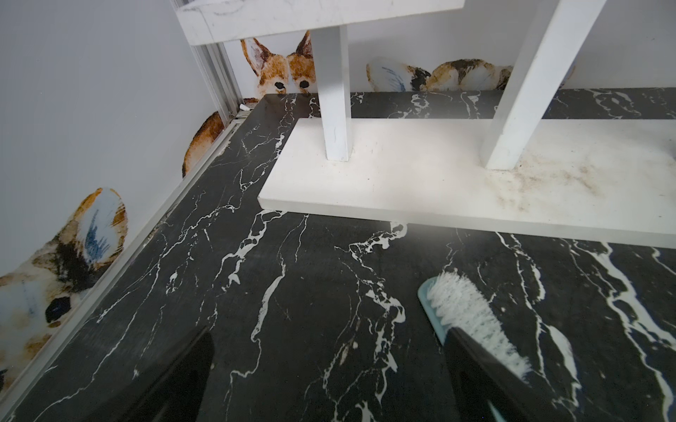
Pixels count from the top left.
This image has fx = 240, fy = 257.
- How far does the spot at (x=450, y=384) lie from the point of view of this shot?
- The depth is 138 mm.
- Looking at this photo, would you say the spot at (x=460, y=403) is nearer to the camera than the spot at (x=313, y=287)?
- yep
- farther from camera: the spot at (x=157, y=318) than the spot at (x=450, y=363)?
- yep
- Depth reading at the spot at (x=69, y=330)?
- Estimated at 190 mm.
